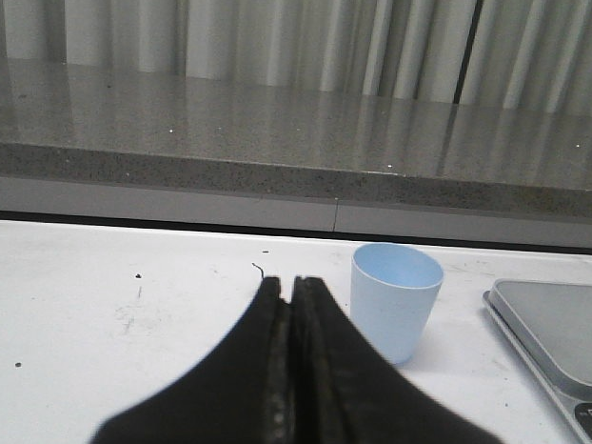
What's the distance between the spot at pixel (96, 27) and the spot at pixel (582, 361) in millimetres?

1099 mm

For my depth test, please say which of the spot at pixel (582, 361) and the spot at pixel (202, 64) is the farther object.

the spot at pixel (202, 64)

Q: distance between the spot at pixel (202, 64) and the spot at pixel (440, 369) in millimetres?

918 mm

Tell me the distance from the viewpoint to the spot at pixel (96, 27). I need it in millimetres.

1047 mm

